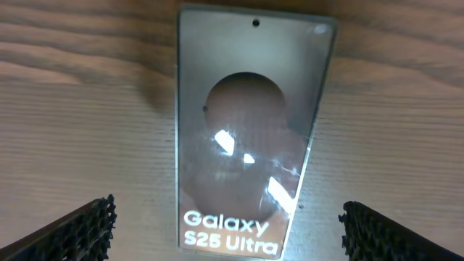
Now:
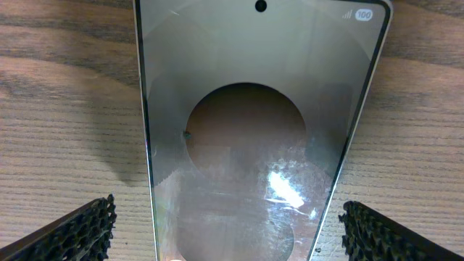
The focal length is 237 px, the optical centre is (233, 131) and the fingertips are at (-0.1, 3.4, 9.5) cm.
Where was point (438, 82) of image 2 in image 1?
[377, 75]
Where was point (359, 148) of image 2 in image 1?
[326, 123]
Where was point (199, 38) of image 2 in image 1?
[217, 43]
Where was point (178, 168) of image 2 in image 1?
[197, 137]
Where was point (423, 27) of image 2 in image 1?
[363, 37]
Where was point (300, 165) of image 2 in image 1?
[283, 132]
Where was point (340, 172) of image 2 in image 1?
[312, 139]
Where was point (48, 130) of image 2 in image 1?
[105, 107]
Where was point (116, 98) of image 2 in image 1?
[156, 84]
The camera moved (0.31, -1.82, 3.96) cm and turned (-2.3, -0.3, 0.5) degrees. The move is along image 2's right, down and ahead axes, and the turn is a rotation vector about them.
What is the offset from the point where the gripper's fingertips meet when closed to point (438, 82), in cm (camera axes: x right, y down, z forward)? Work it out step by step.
Same point in image 1: (377, 75)
Lens distortion: small
Without the rotation = (377, 75) rotated by (2.3, 0.3, -0.5) degrees = (380, 63)
Disparity in x = 380 − 438 = -58 px
Pixels from centre = 380 − 233 = 147 px
Depth = (focal length × move right − pixels from centre × move ahead) / disparity = (237 × 0.31 − 147 × 3.96) / (-58) = (73.47 − 582.12) / (-58) = -508.65 / (-58) = 8.8 cm
Right of the camera = (x − centre x) × depth / focal length = (438 − 233) × 8.8 / 237 = 7.6 cm
Down from the camera = (y − centre y) × depth / focal length = (82 − 131) × 8.8 / 237 = -1.8 cm
From the fingertips = (right, down, depth) − fingertips = (7.6, -1.8, 8.8) − (-0.1, 3.4, 9.5) = (7.7, -5.2, -0.7) cm
Between the fingers? no
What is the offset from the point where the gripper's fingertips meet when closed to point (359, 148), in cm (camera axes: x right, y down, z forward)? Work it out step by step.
Same point in image 1: (326, 123)
Lens distortion: small
Without the rotation = (326, 123) rotated by (2.3, 0.3, -0.5) degrees = (328, 113)
Disparity in y = 113 − 148 = -35 px
Pixels from centre = 113 − 131 = -18 px
Depth = (focal length × move down − pixels from centre × move ahead) / disparity = (237 × (-1.82) − (-18) × 3.96) / (-35) = (-431.34 − (-71.28)) / (-35) = -360.06 / (-35) = 10.3 cm
Right of the camera = (x − centre x) × depth / focal length = (359 − 233) × 10.3 / 237 = 5.5 cm
Down from the camera = (y − centre y) × depth / focal length = (148 − 131) × 10.3 / 237 = 0.7 cm
From the fingertips = (right, down, depth) − fingertips = (5.5, 0.7, 10.3) − (-0.1, 3.4, 9.5) = (5.6, -2.7, 0.8) cm
Between the fingers? no
